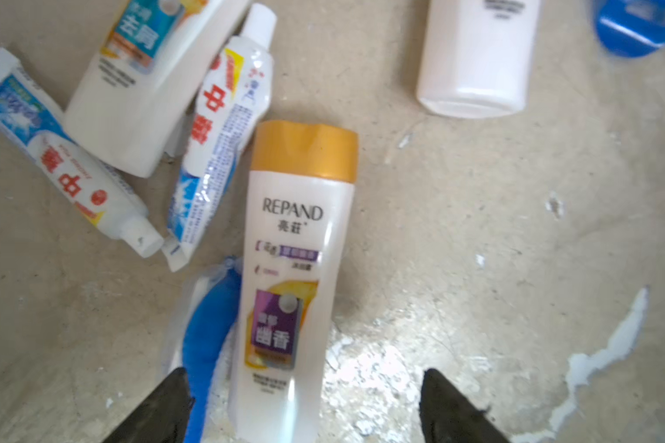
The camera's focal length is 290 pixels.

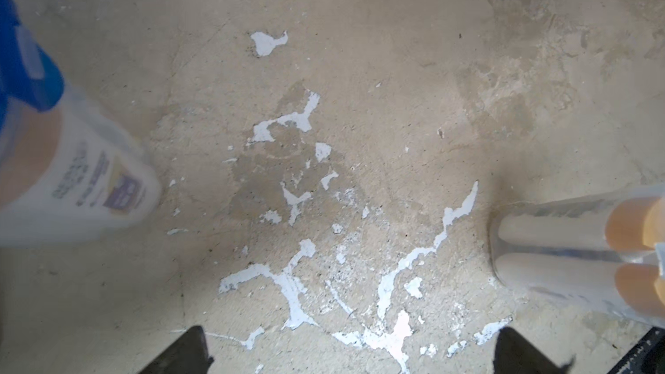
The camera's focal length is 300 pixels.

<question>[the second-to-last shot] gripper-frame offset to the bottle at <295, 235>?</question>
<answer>left 0.3 cm, up 3.5 cm and forward 3.2 cm</answer>
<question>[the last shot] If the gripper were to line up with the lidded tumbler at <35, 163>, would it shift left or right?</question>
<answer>left</answer>
